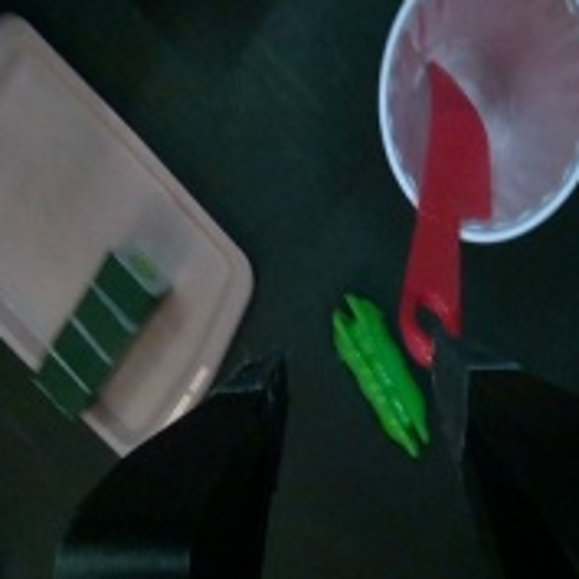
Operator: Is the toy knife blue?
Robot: No, the toy knife is red.
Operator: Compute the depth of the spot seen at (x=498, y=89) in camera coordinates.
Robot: Relative to the camera, the spot seen at (x=498, y=89) sits at a depth of 32.5 centimeters.
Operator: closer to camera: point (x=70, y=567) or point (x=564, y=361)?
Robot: Of point (x=70, y=567) and point (x=564, y=361), the lower depth value goes to point (x=70, y=567).
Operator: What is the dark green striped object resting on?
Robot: It is resting on the pale pinkish tray.
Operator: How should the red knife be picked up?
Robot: Grip it by the handle.
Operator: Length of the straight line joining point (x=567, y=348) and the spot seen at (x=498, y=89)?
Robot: A straight line from point (x=567, y=348) to the spot seen at (x=498, y=89) would be 14.2 centimeters long.
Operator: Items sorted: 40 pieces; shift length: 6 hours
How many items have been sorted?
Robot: 40 pieces
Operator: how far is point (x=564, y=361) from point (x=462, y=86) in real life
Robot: A straight line from point (x=462, y=86) to point (x=564, y=361) would be 15.9 centimeters long.
